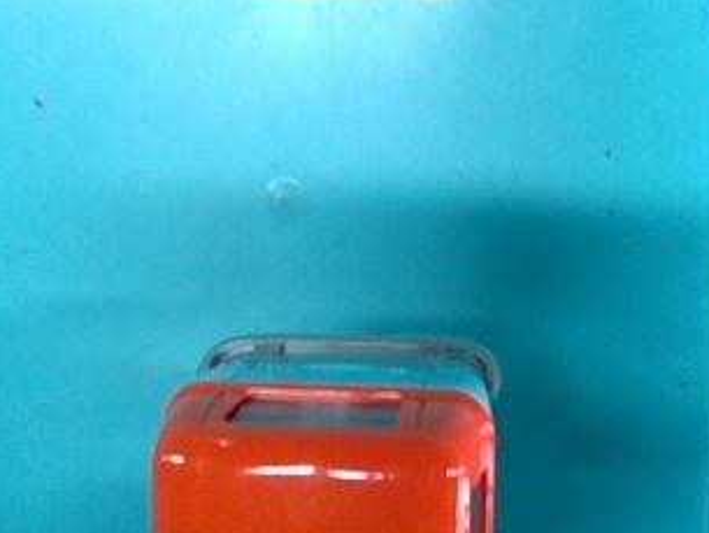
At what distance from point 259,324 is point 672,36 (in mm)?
123

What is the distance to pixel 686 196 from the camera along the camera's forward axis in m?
0.22

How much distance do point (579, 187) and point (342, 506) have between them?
0.13 meters

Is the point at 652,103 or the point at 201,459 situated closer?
the point at 201,459

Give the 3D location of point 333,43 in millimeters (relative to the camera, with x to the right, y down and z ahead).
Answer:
(-5, -53, 216)

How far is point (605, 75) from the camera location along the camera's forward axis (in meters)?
0.22

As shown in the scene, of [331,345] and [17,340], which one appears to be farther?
[17,340]

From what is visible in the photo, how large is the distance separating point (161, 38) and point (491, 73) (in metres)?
0.08

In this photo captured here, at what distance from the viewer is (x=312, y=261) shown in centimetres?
22.5

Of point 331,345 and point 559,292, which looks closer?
point 331,345

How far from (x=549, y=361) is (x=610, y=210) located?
4.1 centimetres

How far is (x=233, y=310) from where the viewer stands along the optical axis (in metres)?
0.23

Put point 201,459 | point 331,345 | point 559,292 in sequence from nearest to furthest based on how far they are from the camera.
point 201,459 < point 331,345 < point 559,292

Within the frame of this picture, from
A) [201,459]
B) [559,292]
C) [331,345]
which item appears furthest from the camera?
[559,292]

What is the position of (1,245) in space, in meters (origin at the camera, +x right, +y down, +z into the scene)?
(-0.086, -0.005, 0.225)

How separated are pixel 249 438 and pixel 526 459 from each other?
5.10 inches

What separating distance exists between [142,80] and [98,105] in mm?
12

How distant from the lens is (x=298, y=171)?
8.72 inches

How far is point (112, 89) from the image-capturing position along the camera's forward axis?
0.718 feet

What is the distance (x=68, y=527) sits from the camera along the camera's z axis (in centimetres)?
23.7

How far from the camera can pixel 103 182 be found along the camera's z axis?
0.730 feet

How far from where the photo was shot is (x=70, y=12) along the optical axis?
216 millimetres

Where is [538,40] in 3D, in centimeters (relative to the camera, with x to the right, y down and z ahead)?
(4.4, -5.4, 21.5)
